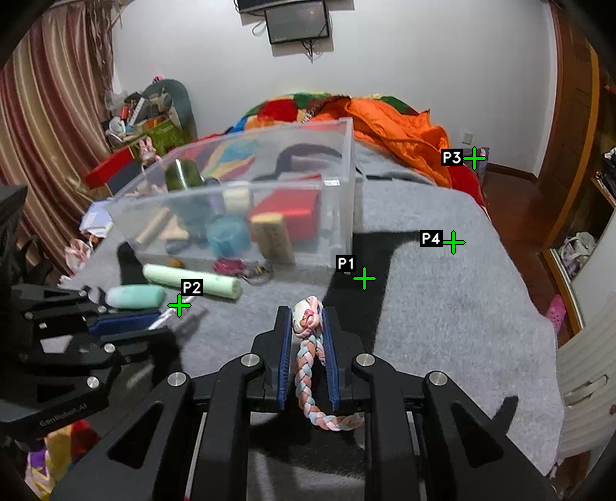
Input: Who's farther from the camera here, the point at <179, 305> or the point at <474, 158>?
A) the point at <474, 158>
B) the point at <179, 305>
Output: A) the point at <474, 158>
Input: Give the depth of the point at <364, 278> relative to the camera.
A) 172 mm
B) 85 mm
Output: A) 172 mm
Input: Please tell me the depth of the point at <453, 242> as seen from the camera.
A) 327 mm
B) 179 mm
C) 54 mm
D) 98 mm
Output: B) 179 mm
